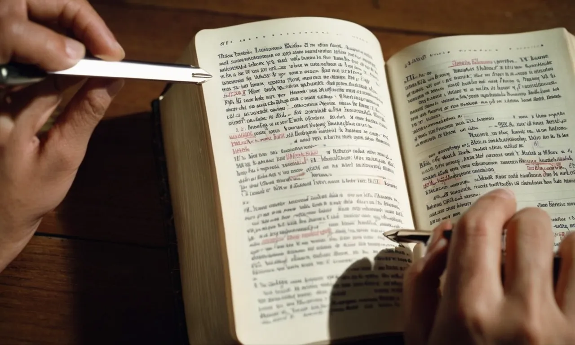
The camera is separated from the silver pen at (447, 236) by 42.7 cm.
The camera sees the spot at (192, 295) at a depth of 48.0 cm.
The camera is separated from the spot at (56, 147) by 44.0 cm.
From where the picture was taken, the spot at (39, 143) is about 44.1 cm away.
